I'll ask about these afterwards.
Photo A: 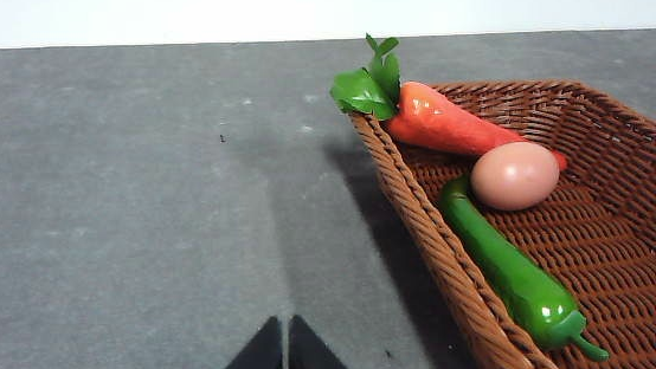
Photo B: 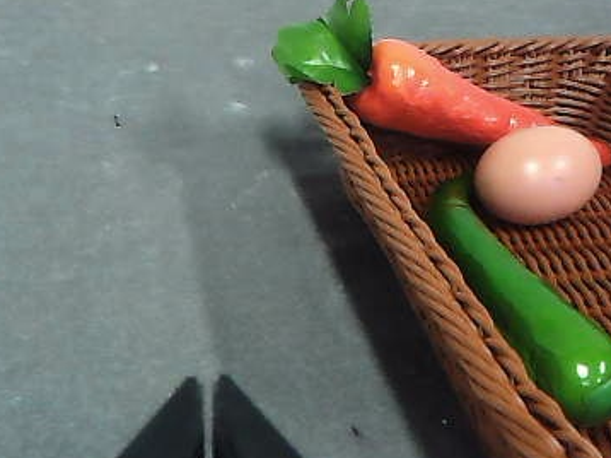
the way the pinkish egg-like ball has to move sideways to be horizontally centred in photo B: left.
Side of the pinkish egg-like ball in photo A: right.
